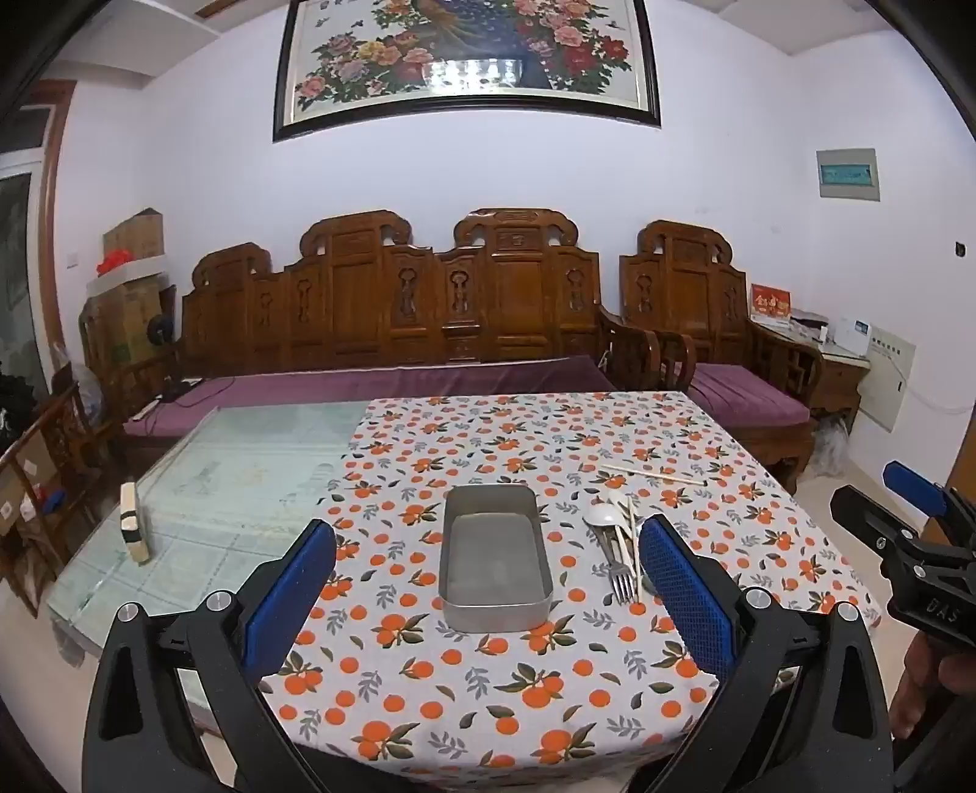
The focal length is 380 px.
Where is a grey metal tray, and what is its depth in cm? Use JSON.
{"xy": [496, 579], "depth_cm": 43.2}
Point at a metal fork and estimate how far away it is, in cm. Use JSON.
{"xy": [621, 582], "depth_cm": 41.5}
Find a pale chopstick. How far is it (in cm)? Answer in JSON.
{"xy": [652, 474], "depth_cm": 61.9}
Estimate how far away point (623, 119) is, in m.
1.227
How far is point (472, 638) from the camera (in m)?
0.358
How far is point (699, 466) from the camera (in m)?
0.633
